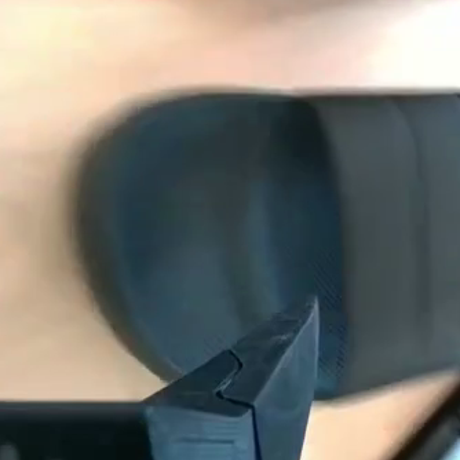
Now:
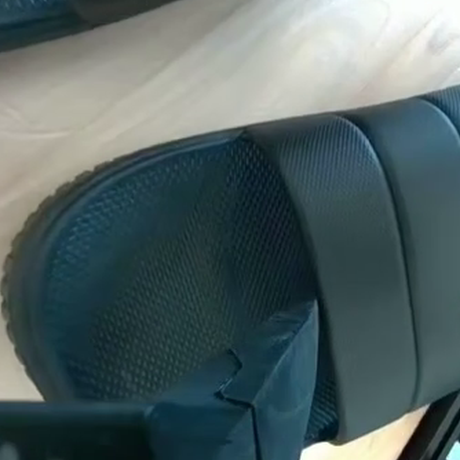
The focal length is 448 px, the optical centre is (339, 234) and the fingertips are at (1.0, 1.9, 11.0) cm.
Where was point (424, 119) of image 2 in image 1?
[453, 113]
